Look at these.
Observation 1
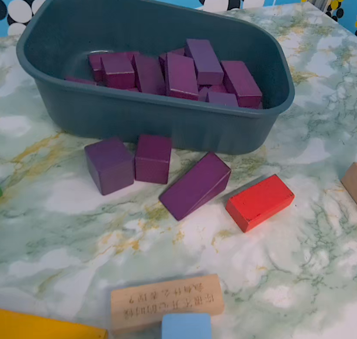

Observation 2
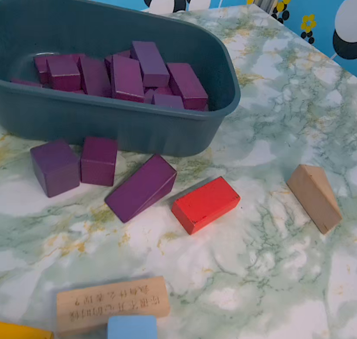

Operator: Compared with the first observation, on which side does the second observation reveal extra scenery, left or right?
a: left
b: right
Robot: b
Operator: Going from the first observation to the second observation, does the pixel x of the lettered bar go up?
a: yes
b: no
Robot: b
